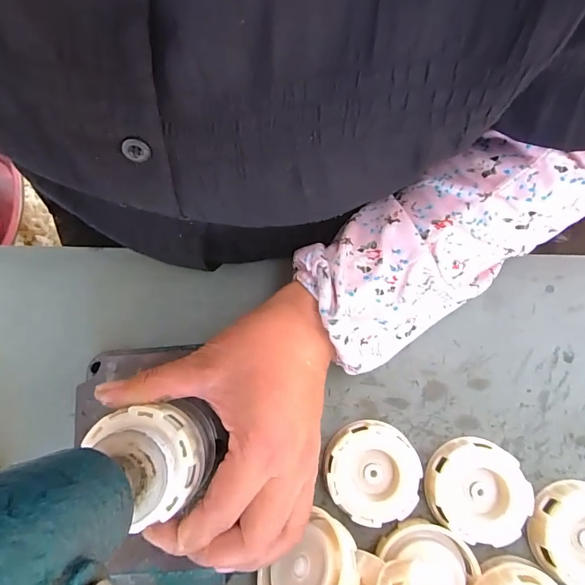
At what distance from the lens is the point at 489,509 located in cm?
26.8

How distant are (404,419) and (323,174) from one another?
18.6 cm

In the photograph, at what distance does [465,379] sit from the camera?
29.6cm

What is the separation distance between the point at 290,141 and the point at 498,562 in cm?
28.8

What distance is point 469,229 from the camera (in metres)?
0.242

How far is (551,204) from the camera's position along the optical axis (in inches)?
9.33

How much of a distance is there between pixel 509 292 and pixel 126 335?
28.7 cm

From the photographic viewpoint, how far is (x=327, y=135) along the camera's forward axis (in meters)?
0.181

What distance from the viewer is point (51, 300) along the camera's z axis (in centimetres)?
32.1

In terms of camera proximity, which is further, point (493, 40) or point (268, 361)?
point (268, 361)

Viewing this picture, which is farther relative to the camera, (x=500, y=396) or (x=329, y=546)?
(x=500, y=396)

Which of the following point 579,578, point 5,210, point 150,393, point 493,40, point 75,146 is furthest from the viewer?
point 5,210

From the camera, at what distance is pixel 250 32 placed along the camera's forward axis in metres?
0.154

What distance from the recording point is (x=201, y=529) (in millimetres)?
209

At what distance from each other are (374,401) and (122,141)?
22.6 centimetres

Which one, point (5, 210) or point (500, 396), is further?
point (5, 210)

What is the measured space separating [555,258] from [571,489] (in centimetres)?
15.8

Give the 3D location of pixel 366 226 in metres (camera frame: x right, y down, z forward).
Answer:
(0.045, -0.041, 0.255)

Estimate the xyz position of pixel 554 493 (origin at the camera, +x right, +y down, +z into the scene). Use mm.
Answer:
(171, 132, 271)

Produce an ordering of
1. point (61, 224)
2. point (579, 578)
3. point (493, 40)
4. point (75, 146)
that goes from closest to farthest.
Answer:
point (493, 40) → point (75, 146) → point (579, 578) → point (61, 224)

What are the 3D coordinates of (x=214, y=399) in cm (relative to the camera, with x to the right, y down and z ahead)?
(-4.2, 5.8, 22.4)

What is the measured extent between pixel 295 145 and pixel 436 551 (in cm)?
25.4

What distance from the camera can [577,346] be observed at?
298 mm
